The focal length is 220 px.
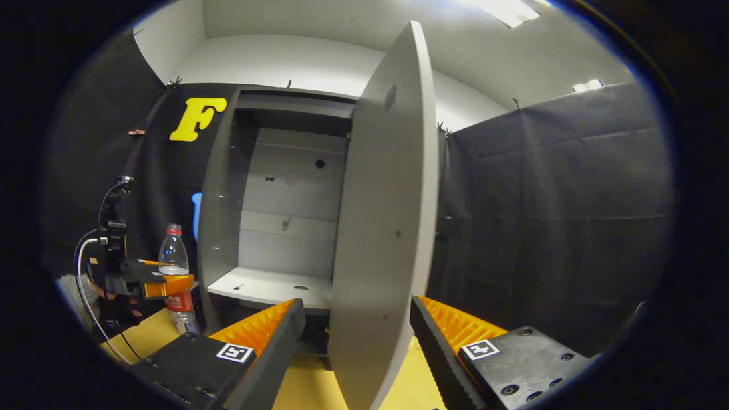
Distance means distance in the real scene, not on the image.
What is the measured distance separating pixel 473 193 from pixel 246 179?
1.06 m

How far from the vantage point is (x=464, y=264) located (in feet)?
3.16

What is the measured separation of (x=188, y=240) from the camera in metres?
0.67

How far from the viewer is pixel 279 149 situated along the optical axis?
0.73m

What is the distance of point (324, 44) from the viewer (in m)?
1.18

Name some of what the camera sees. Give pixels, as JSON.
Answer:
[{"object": "bottle", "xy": [173, 256]}, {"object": "cabinet door", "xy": [388, 226]}, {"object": "wooden table", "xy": [308, 399]}]

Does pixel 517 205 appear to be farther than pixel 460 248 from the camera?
No

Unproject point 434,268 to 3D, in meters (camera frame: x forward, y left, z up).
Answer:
(1.116, -0.397, -0.406)

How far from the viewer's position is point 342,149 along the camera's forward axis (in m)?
0.81

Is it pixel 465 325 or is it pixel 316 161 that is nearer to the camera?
pixel 465 325

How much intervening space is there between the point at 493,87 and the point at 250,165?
7.697ft

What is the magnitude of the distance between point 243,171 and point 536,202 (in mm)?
1165

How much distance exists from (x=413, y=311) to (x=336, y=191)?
68.7 centimetres

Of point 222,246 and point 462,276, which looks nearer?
point 222,246

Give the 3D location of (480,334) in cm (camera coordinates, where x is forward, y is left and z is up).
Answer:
(7.7, -6.0, -7.5)

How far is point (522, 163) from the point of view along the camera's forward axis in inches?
30.78

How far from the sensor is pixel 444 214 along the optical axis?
115.2cm

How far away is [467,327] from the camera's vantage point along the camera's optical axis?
0.09 meters
